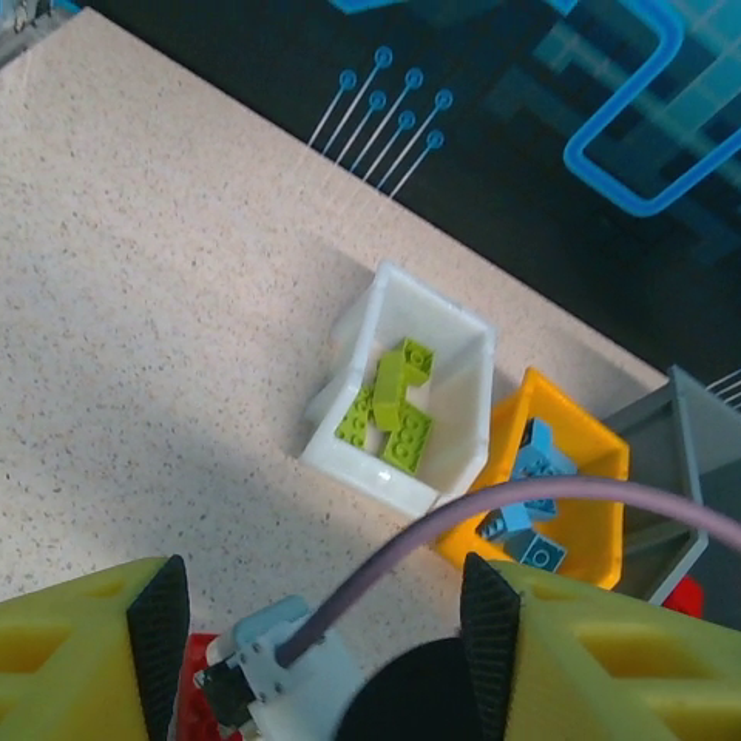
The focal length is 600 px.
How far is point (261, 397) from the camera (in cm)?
46.7
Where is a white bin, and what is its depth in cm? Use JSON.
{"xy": [399, 307], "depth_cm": 52.0}
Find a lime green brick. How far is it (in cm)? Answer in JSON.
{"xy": [388, 389], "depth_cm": 48.9}
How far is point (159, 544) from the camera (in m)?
0.373
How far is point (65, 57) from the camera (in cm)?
55.8
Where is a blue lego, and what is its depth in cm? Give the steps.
Pixel: (528, 548)
Edge pixels: (510, 540), (561, 562)
Apparent size = √((561 − 510)² + (562 − 540)²) = 56 px
Actual size ≈ 4.6 cm
Depth = focal length × actual size / apparent size = 600 × 4.6 / 56 = 49.3 cm
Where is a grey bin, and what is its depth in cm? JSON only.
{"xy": [673, 451], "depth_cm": 51.9}
